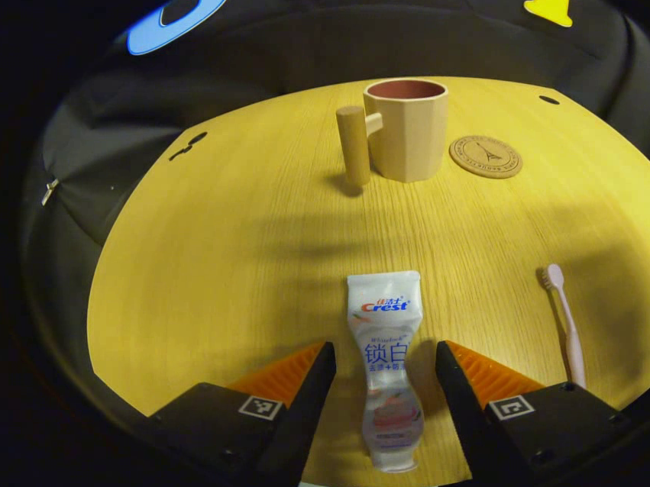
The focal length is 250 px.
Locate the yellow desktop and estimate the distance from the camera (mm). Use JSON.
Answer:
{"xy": [242, 248], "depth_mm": 240}

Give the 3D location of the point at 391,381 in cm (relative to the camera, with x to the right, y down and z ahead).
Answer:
(3.4, 9.4, 12.1)

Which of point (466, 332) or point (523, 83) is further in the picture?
point (523, 83)

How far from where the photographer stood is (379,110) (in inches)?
7.07

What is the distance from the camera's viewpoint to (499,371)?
8.1cm

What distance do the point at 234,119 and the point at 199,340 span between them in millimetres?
519

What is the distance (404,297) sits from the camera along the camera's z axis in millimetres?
155

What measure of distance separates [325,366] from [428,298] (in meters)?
0.092

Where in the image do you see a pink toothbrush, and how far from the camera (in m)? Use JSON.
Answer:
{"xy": [574, 350], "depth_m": 0.089}

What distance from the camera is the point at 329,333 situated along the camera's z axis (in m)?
0.170

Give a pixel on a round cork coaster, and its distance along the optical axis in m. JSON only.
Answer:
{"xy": [486, 157], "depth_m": 0.221}

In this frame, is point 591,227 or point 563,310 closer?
point 563,310

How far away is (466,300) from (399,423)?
11.0cm

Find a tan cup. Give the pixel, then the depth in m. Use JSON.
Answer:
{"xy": [406, 130], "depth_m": 0.184}

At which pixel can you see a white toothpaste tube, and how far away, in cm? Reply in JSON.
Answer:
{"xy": [386, 362], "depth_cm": 12.9}

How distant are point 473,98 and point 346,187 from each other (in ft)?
1.141

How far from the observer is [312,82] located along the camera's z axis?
18.55 inches

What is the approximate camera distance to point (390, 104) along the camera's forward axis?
0.168m

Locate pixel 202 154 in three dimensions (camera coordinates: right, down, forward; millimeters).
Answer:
(-252, -189, 411)

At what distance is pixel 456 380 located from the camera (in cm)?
8.9

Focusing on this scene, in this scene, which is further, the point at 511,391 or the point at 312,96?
the point at 312,96

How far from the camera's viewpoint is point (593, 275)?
0.380 feet
